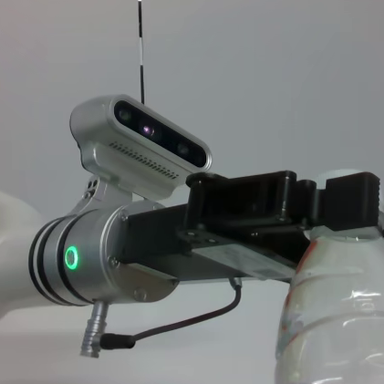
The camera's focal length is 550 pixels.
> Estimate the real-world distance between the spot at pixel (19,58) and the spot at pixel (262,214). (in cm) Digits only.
58.4
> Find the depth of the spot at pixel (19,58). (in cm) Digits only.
71.5
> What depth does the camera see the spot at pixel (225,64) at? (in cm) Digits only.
73.9
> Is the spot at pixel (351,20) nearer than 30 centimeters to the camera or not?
No.
